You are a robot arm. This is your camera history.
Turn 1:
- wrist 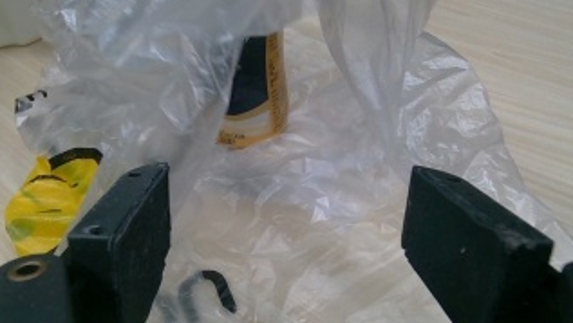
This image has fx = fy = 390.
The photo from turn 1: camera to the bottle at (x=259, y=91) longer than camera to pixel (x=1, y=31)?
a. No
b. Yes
a.
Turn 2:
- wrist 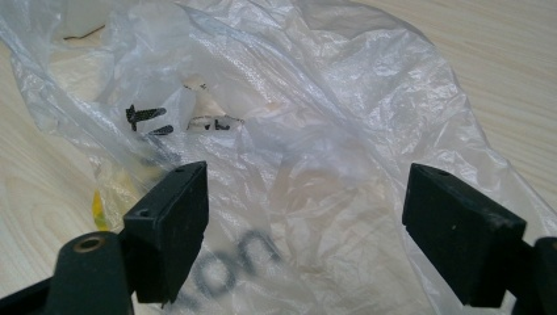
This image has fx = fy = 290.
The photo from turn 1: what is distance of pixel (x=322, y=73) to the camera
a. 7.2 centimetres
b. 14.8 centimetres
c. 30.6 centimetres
c.
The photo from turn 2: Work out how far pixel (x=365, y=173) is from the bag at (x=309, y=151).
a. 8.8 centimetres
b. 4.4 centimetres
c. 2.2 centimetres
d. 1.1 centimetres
b.
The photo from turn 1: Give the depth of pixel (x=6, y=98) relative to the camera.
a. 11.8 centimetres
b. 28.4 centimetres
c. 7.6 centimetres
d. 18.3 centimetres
b.
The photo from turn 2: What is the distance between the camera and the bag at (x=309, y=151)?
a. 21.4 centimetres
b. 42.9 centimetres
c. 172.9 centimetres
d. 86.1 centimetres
a.
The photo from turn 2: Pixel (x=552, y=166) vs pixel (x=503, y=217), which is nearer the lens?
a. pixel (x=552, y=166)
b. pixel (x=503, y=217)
b.
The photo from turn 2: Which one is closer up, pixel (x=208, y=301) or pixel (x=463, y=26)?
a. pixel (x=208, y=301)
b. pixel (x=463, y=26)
a.
